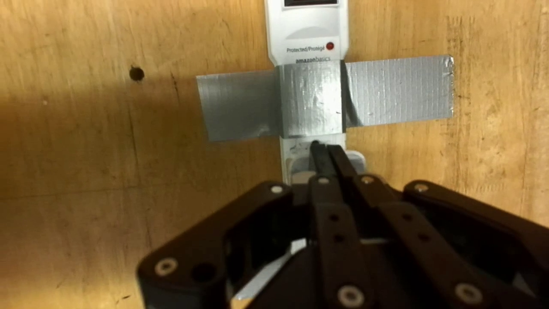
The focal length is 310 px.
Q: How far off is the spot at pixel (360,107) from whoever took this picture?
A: 23.7 cm
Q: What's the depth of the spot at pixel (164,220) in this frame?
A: 24.1 cm
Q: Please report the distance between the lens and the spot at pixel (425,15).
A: 23.0 cm
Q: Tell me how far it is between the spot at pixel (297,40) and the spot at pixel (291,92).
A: 3.2 cm
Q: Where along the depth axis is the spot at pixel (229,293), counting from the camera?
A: 8.8 cm
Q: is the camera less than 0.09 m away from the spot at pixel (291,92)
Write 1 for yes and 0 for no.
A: 0
